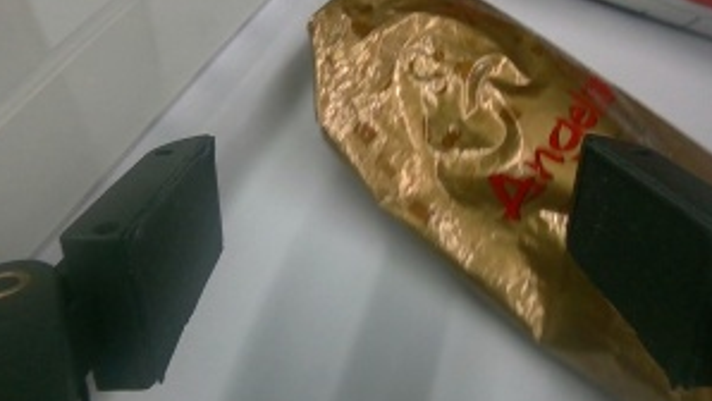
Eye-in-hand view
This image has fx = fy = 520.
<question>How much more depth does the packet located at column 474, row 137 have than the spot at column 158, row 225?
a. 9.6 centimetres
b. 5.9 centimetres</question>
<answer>b</answer>
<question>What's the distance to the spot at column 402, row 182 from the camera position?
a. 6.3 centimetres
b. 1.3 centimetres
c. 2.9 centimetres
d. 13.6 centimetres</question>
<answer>d</answer>
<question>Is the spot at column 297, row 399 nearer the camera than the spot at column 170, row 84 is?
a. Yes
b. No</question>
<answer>a</answer>
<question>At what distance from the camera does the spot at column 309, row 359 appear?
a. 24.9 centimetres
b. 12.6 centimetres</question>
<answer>b</answer>
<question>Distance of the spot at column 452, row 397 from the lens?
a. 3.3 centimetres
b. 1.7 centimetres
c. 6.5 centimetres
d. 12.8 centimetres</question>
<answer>d</answer>
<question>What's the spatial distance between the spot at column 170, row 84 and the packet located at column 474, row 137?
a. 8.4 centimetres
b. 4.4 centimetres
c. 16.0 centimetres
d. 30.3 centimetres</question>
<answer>a</answer>
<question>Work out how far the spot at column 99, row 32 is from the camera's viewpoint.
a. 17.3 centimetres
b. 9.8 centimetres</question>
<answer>b</answer>
